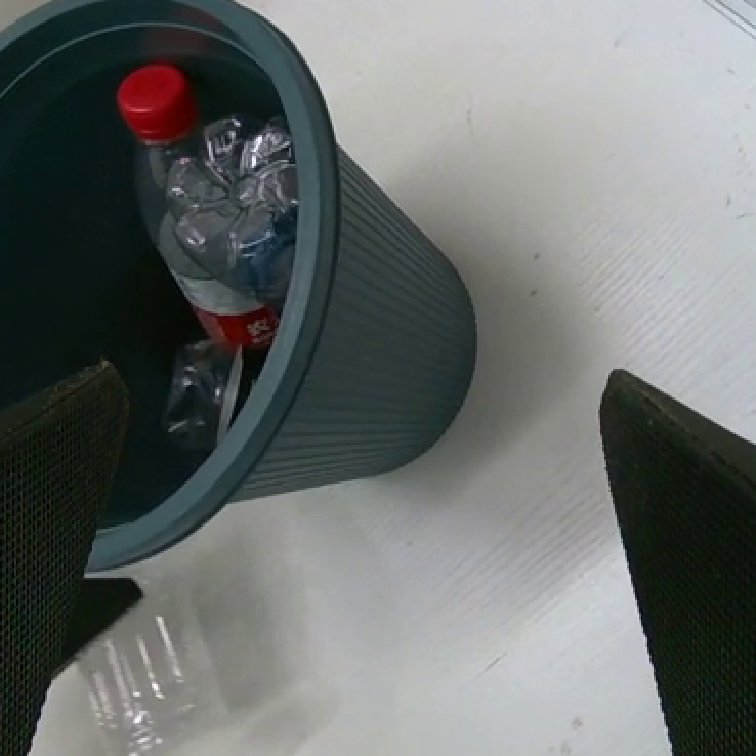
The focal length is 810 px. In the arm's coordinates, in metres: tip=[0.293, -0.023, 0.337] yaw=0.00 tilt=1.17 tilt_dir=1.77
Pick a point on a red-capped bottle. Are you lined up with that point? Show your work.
Red-capped bottle: at (158, 105)
Spot straight below the gripper: (638, 458)
Offset right in the picture ≈ -0.155 m
Offset up in the picture ≈ 0.140 m
Picture right, in the arm's axes = (cos(yaw), sin(yaw)) = (cos(0.00), sin(0.00)) = (1.000, 0.000)
Picture up, in the arm's axes = (-sin(yaw), cos(yaw)) = (0.000, 1.000)
Move = offset right × picture right + offset up × picture up = -0.155 × (1.000, 0.000) + 0.140 × (0.000, 1.000) = (-0.155, 0.140) m
Goal = tip + move = (0.293, -0.023) + (-0.155, 0.140) = (0.138, 0.117) m
Length of the move = √((-0.155)² + 0.140²) = 0.209 m
Lined up (within 0.02 m)? 0.209 ≥ 0.02, so no
